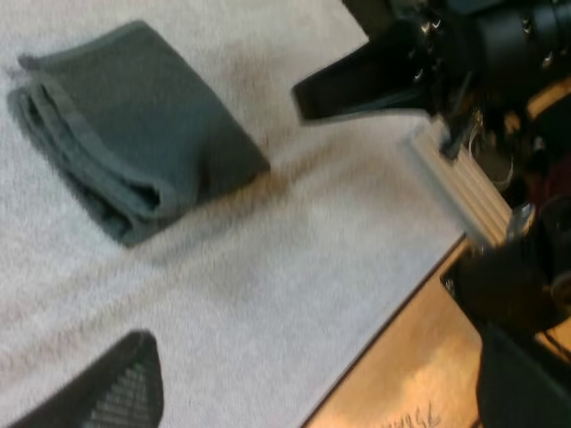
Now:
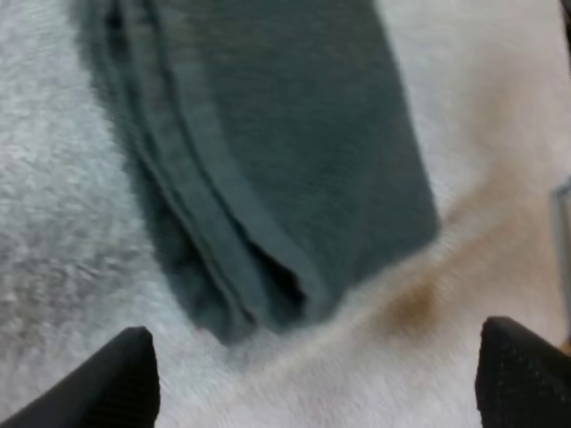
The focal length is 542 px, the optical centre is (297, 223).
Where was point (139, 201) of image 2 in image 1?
[71, 190]
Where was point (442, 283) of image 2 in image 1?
[310, 206]
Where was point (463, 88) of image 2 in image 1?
[284, 89]
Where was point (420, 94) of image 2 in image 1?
[249, 100]
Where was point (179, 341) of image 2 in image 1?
[118, 256]
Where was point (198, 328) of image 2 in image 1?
[127, 246]
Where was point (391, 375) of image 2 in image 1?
[285, 265]
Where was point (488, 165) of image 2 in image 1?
[325, 129]
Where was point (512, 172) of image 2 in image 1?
[350, 130]
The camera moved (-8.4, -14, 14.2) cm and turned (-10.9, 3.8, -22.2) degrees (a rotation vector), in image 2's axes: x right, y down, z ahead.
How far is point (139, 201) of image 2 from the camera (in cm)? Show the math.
In image 1: (71, 190)
Lens distortion: small
Without the rotation = (71, 190) rotated by (10.9, -3.8, 22.2) degrees = (69, -14)
Parallax in y = -14 - 201 = -215 px
Pixels from centre = -14 - 223 = -237 px
Depth = (focal length × move down - pixels from centre × move ahead) / parallax = (542 × (-14) - (-237) × 14.2) / (-215) = (-7588 - (-3365.4)) / (-215) = -4222.6 / (-215) = 19.6 cm
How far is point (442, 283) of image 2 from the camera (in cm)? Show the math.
In image 1: (310, 206)
Lens distortion: small
Without the rotation = (310, 206) rotated by (10.9, -3.8, 22.2) degrees = (300, 103)
Parallax in y = 103 - 283 = -180 px
Pixels from centre = 103 - 223 = -120 px
Depth = (focal length × move down - pixels from centre × move ahead) / parallax = (542 × (-14) - (-120) × 14.2) / (-180) = (-7588 - (-1704)) / (-180) = -5884 / (-180) = 32.7 cm
